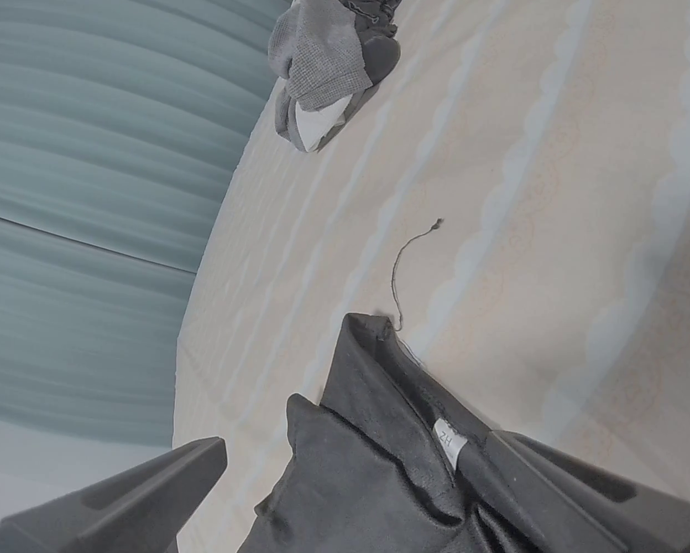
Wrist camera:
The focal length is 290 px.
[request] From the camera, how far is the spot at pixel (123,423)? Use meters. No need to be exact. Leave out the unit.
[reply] 1.72
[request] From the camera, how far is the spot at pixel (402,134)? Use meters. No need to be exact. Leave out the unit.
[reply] 0.22
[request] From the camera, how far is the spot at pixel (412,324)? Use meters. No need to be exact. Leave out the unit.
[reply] 0.16
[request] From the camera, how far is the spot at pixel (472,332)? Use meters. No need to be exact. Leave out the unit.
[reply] 0.13
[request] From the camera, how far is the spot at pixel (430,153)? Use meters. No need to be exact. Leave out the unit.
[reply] 0.19
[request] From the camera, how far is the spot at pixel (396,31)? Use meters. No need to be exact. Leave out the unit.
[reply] 0.29
